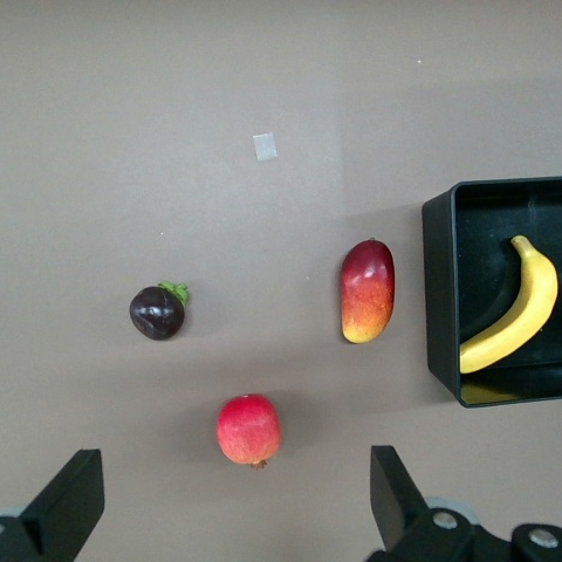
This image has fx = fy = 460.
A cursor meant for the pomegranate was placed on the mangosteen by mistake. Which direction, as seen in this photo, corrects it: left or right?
right

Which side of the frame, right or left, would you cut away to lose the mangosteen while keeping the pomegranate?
left

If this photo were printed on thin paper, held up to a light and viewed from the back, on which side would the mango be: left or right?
left

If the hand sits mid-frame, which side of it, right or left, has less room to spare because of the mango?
right

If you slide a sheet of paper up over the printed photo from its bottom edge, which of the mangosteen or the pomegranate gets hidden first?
the pomegranate

